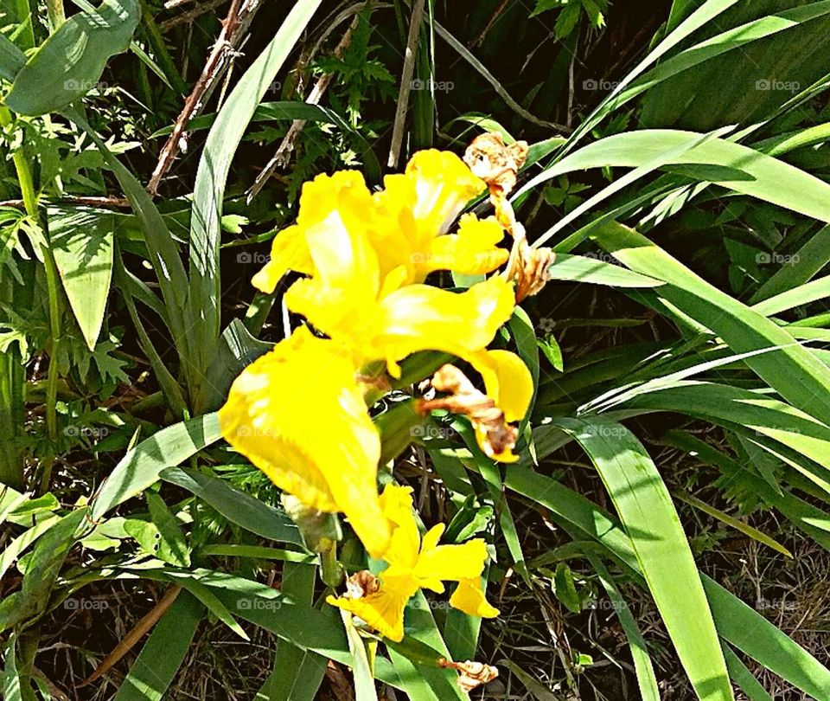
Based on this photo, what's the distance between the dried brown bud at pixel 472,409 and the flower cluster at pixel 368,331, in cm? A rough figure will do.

5 cm

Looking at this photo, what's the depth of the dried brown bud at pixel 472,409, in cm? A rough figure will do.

49 cm

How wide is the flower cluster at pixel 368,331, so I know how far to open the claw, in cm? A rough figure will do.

10 cm

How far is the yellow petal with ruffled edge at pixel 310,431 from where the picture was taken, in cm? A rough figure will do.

45 cm

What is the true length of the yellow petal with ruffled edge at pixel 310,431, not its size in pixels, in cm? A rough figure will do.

8 cm

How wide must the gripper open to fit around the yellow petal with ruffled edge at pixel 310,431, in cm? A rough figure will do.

4 cm

